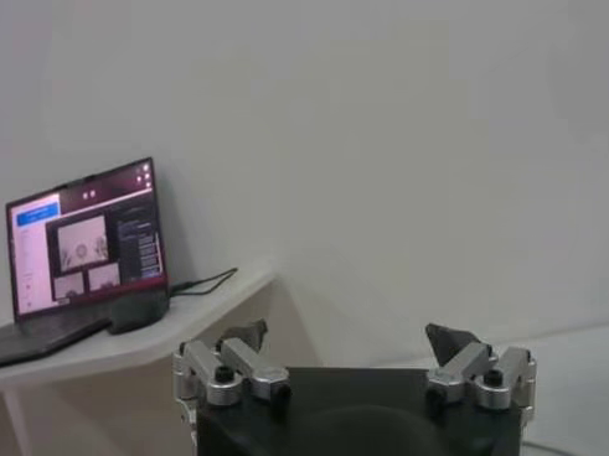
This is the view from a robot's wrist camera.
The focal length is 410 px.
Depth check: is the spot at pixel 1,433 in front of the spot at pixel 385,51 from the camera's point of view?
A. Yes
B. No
B. No
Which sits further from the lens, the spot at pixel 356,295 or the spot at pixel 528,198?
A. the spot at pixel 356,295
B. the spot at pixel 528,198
A. the spot at pixel 356,295
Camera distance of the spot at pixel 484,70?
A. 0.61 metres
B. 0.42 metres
A. 0.61 metres
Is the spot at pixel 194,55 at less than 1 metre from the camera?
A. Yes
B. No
A. Yes
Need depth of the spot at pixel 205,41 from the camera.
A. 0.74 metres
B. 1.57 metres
A. 0.74 metres
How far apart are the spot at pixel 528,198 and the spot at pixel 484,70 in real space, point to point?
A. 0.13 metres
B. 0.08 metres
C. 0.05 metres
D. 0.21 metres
D. 0.21 metres
